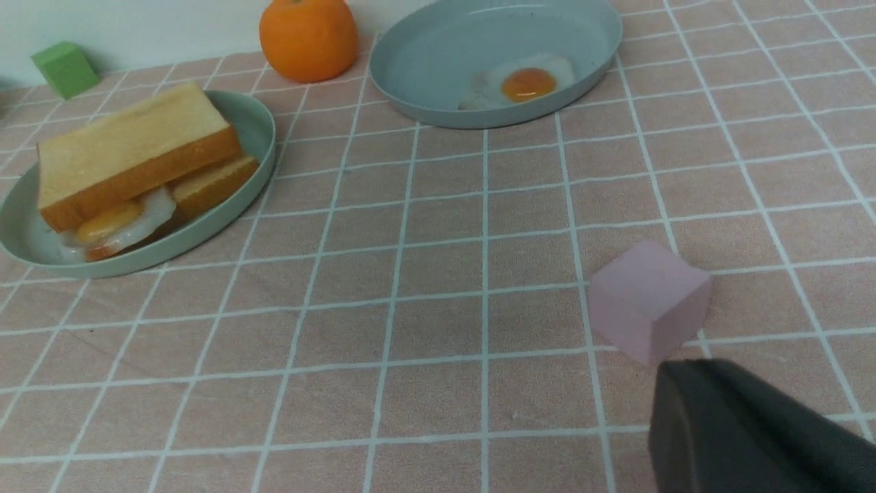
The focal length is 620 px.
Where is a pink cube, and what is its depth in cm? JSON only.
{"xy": [646, 298], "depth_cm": 24.6}
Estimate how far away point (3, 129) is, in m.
0.538
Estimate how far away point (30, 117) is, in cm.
54.7
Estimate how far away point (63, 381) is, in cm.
32.0
